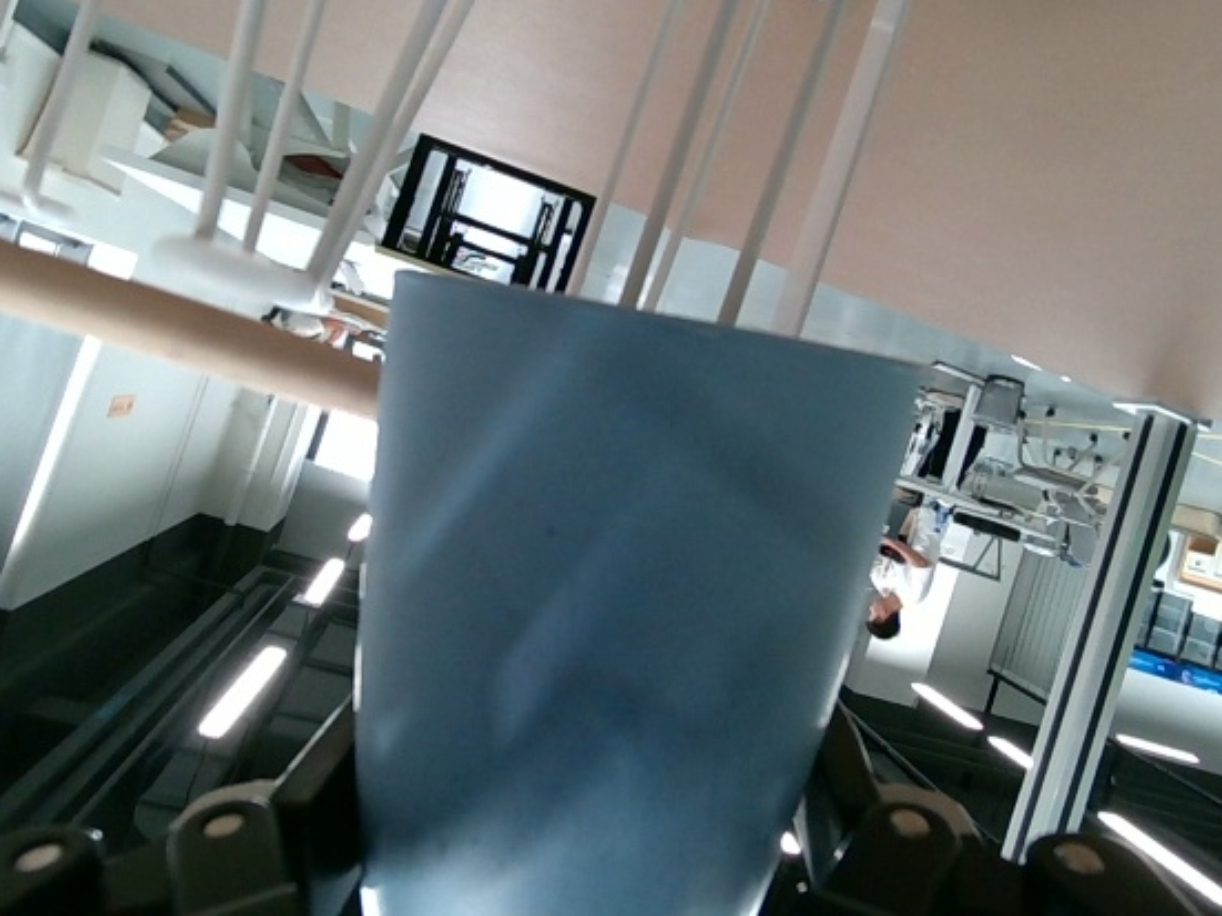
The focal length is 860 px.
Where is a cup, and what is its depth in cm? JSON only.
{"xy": [619, 606], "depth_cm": 10.1}
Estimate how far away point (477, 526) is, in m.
0.101
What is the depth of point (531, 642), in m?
0.102
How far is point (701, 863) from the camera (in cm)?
11.2
